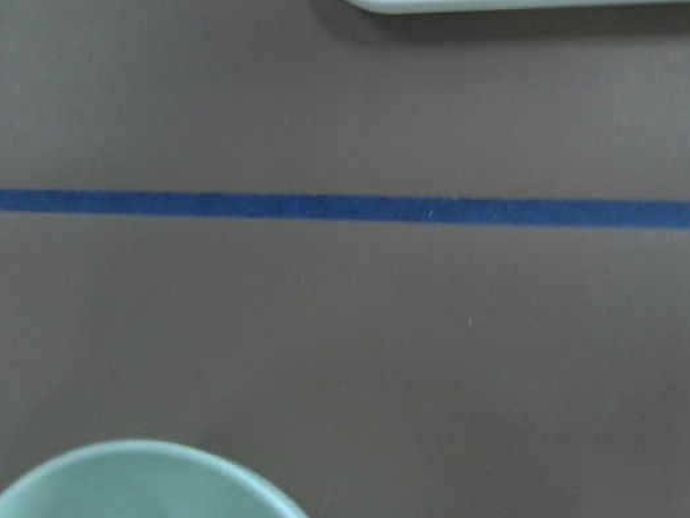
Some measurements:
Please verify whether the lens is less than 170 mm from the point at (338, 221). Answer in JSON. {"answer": false}
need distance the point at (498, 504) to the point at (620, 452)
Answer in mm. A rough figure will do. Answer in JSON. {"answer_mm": 43}
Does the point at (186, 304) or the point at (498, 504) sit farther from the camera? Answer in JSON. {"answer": "point at (186, 304)"}
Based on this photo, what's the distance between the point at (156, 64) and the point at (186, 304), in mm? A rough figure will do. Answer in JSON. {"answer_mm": 105}
